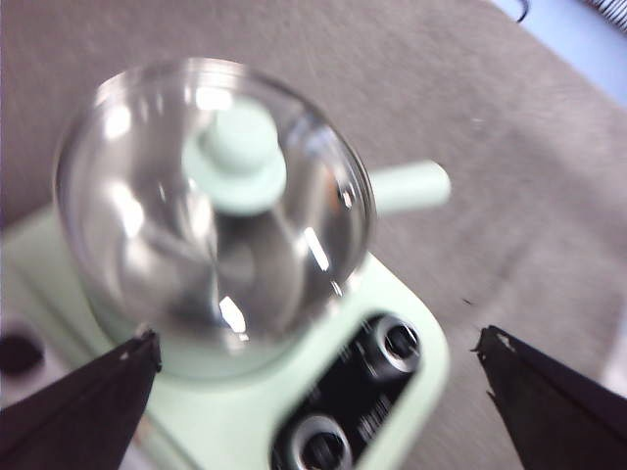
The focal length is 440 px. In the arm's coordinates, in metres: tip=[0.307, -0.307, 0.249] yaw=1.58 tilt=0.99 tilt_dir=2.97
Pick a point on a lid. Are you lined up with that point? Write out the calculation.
Lid: pixel (236, 157)
Where the gripper would land if lowered vertically: (251, 446)
Gap right in the image ≈ -0.030 m
Gap up in the image ≈ 0.091 m
Image right, in the arm's axes = (cos(yaw), sin(yaw)) = (cos(1.58), sin(1.58)) = (-0.009, 1.000)
Image up, in the arm's axes = (-sin(yaw), cos(yaw)) = (-1.000, -0.009)
Move = gap right × image right + gap up × image up = -0.030 × (-0.009, 1.000) + 0.091 × (-1.000, -0.009) = (-0.091, -0.031) m
Goal = tip + move = (0.307, -0.307) + (-0.091, -0.031) = (0.216, -0.338) m
Distance to move = √((-0.091)² + (-0.031)²) = 0.096 m
Lined up (within 0.02 m)? 0.096 ≥ 0.02, so no
